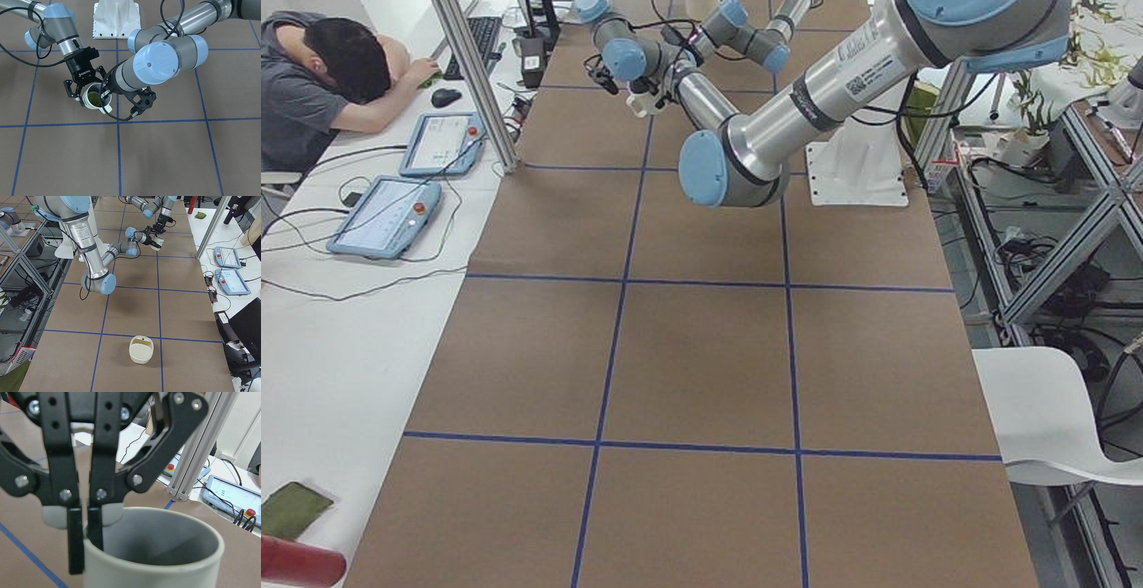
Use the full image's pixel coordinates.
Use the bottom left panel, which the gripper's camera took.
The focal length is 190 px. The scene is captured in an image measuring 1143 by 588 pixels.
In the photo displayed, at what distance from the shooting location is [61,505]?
0.329 feet

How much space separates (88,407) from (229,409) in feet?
1.36

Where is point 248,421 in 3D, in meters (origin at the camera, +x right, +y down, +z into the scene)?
(1.238, -0.712, 1.984)

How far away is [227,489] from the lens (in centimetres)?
81.2

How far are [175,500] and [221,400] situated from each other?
27.4 cm

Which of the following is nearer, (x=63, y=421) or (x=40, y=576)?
(x=63, y=421)

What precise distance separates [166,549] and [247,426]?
232.5cm

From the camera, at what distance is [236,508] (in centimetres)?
71.2

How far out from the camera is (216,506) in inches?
28.02

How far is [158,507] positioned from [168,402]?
17.07 inches

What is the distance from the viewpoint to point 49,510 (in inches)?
3.98

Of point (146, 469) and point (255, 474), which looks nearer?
point (146, 469)

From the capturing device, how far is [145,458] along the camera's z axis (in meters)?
0.10

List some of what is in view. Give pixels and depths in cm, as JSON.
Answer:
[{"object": "cup", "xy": [163, 571], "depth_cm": 8.7}]

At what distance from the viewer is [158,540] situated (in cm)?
16.0

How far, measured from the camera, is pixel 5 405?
34.77 inches

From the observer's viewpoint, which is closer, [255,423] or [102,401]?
[102,401]

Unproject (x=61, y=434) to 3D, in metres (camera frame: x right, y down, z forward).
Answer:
(-0.033, -0.026, 0.089)
